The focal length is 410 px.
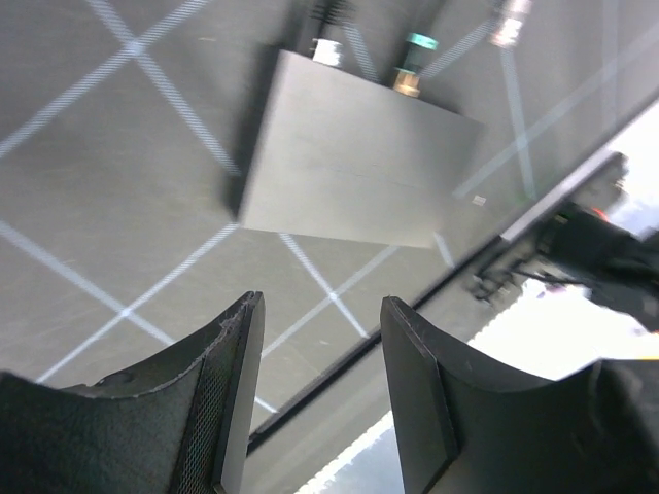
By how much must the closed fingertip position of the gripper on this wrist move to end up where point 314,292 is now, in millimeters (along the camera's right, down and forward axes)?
(-9, 16, 171)

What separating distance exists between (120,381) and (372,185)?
0.213 m

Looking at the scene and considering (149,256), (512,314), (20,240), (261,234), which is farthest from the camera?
(512,314)

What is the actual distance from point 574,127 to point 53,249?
418mm

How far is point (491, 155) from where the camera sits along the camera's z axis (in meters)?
0.336

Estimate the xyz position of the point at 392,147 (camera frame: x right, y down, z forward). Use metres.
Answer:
(0.040, -0.065, 0.257)

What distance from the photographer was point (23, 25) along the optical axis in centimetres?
17.0

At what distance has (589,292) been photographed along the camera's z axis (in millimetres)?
374

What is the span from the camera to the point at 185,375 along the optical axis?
75 mm

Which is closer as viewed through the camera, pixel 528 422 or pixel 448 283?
pixel 528 422

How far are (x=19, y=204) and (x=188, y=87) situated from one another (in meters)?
0.103

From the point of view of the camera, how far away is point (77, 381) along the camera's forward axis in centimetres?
26.2

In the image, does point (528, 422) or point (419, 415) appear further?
point (419, 415)

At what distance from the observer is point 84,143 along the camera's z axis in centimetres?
20.0

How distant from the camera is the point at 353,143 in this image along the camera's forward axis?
242mm

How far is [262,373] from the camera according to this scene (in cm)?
33.7

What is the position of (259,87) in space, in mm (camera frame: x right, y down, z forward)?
(-40, -91, 226)

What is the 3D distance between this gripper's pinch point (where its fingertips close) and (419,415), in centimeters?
6.6

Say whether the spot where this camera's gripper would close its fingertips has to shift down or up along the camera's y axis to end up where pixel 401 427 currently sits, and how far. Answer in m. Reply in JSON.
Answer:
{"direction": "down", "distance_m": 0.031}

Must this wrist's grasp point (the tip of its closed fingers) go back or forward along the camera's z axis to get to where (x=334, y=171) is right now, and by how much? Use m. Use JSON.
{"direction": "forward", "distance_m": 0.095}

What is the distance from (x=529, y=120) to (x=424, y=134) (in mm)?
133

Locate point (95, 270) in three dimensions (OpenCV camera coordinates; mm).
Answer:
(-137, 12, 233)

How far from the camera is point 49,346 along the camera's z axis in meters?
0.242

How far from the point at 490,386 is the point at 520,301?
17.67 inches

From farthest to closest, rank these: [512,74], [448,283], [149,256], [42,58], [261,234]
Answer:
[448,283] → [512,74] → [261,234] → [149,256] → [42,58]

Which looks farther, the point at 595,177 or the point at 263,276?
the point at 595,177

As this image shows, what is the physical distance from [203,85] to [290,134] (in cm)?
5.2
